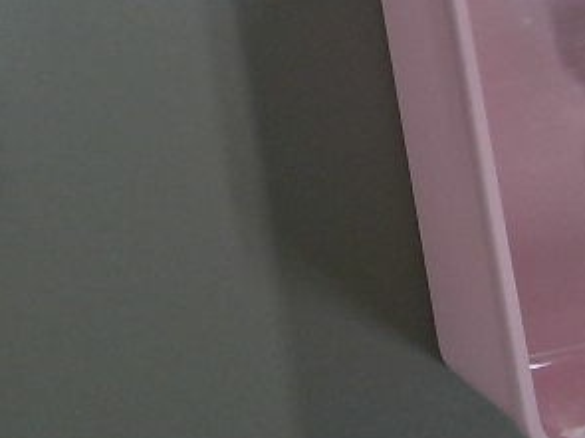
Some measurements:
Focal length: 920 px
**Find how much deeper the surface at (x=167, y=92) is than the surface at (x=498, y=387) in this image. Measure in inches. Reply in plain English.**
Just about 3 in.

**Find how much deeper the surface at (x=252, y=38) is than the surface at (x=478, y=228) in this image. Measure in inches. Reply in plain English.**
Just about 3 in.

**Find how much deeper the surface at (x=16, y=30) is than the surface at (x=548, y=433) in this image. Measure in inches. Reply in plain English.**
Just about 3 in.

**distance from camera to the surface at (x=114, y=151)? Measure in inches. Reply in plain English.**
Around 13 in.

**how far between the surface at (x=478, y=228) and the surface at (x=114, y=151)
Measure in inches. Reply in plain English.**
Close to 5 in.

